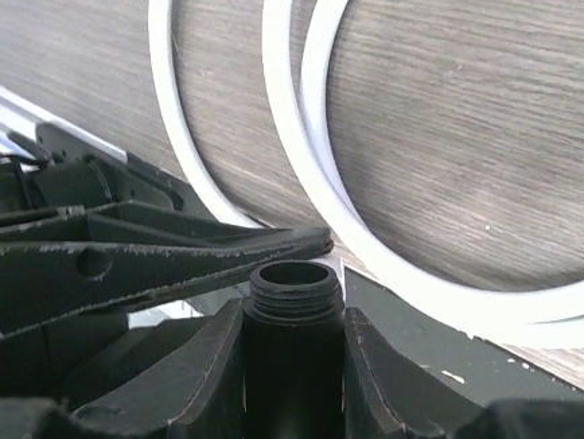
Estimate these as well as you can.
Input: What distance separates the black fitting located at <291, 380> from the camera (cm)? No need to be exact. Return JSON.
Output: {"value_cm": 12}
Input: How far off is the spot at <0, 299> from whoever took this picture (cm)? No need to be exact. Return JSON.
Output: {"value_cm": 11}
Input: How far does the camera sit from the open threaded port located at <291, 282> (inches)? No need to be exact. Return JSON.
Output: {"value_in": 5}
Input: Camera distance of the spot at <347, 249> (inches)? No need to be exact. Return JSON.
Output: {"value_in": 12}
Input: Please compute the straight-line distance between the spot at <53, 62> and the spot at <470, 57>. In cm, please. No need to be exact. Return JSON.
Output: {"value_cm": 37}
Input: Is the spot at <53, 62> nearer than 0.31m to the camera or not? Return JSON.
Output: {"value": false}
